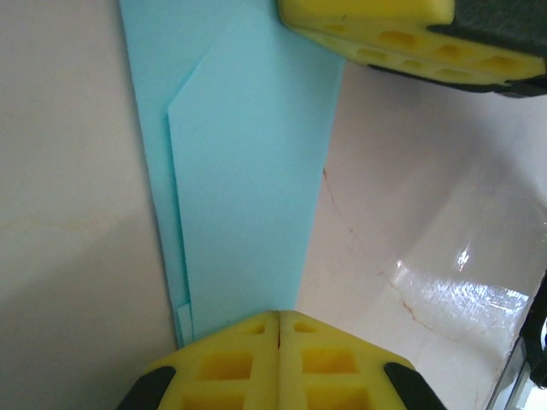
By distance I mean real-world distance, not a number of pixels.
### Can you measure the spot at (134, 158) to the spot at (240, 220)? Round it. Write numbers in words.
one inch

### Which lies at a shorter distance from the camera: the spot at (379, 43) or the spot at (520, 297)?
the spot at (379, 43)

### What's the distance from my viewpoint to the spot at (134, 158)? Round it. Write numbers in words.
three inches

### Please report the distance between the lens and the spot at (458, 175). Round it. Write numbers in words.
six inches

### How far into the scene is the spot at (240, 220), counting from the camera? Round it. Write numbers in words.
three inches

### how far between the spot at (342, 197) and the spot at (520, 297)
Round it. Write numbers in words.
eight inches

